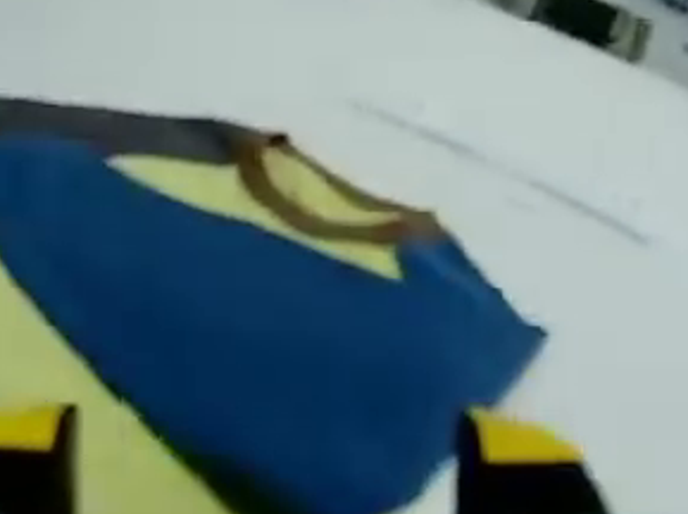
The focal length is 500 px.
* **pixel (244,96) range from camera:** 396 millimetres
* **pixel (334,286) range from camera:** 246 millimetres
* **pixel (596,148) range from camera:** 444 millimetres
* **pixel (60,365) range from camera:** 176 millimetres
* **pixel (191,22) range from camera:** 518 millimetres
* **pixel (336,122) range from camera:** 389 millimetres
